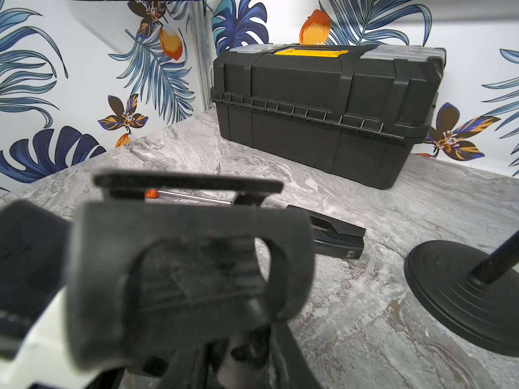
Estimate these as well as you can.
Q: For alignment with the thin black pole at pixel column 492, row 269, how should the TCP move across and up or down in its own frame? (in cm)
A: Go 24.6cm to the right and 7.1cm down.
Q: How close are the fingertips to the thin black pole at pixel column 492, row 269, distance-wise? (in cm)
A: Looks like 27.4cm.
